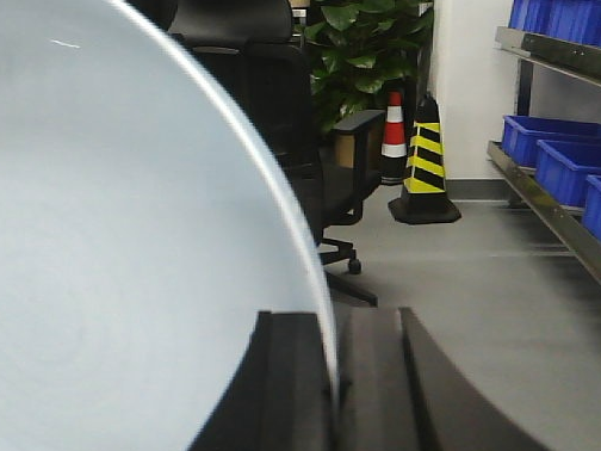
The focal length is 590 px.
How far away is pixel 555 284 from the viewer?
86.92 inches

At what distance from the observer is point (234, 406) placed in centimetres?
8.5

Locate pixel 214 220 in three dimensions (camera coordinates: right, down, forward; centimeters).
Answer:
(-2.0, -0.1, 13.6)

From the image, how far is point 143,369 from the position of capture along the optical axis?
0.154 meters

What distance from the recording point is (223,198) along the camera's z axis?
13.1 centimetres

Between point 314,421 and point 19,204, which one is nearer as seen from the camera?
point 314,421

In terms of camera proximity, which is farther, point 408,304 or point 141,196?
point 408,304

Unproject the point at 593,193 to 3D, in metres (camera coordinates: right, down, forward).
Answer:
(0.893, -0.097, 1.786)

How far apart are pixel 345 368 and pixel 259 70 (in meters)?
1.608

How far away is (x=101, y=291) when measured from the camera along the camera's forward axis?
15.5 centimetres

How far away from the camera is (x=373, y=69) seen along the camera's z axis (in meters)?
3.106

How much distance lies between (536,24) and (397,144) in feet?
3.798

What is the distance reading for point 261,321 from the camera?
105 mm

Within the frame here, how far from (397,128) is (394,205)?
537mm

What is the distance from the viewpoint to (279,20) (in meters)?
1.546

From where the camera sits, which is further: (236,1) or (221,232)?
(236,1)

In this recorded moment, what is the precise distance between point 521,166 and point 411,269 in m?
0.625
